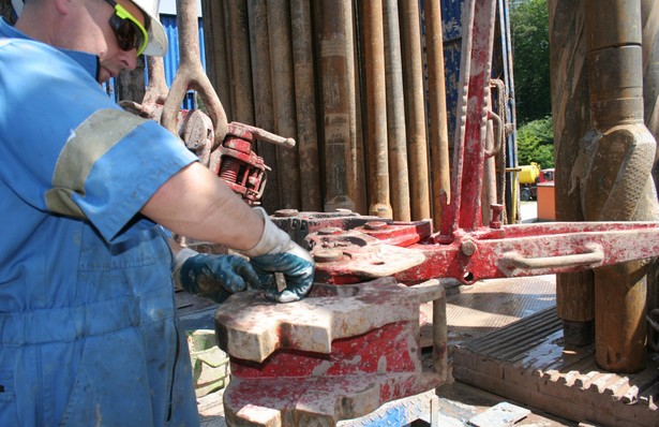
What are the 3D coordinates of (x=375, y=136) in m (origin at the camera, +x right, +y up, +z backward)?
(0.52, 0.87, -6.10)

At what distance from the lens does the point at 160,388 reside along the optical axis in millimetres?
1847

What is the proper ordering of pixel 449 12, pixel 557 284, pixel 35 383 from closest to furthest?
1. pixel 35 383
2. pixel 557 284
3. pixel 449 12

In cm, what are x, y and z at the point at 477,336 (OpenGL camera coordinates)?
(125, -104, -454)

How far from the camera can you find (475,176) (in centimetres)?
269

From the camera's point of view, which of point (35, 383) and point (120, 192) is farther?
point (35, 383)

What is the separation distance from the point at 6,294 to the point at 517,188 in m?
9.66

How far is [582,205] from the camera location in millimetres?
3535

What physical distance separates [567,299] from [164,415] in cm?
293

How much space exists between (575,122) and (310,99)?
306 centimetres

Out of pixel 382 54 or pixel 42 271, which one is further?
pixel 382 54

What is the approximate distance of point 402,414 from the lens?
2.82m

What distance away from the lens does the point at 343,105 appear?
5719 millimetres

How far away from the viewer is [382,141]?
6.08m

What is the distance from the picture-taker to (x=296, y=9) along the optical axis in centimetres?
585

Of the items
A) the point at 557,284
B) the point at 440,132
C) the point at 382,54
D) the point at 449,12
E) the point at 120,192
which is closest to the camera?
the point at 120,192

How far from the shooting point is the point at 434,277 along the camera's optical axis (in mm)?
2459

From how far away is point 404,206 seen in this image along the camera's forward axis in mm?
6422

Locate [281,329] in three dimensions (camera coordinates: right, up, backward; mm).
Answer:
(-138, -332, -1538)

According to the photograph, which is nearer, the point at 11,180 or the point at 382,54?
the point at 11,180

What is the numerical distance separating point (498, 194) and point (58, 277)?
24.0 feet

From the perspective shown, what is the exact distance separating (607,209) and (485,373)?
4.41 feet

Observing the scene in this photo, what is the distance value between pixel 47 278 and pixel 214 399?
214cm
